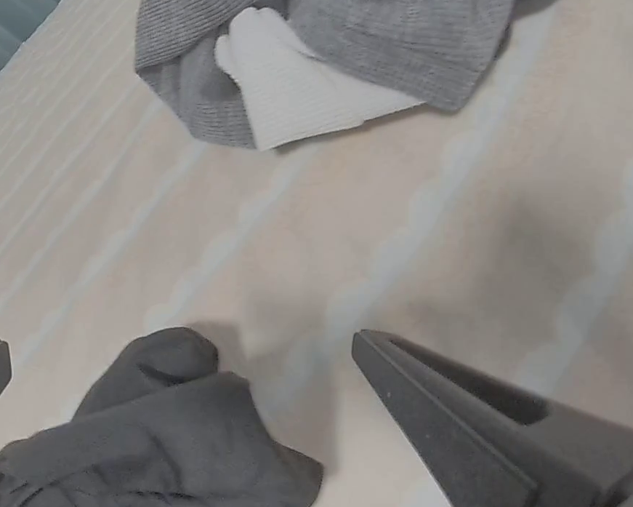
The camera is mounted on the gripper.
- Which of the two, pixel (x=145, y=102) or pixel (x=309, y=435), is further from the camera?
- pixel (x=145, y=102)
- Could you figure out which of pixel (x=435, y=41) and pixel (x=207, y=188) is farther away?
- pixel (x=207, y=188)
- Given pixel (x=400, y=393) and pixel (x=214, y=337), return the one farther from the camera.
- pixel (x=214, y=337)
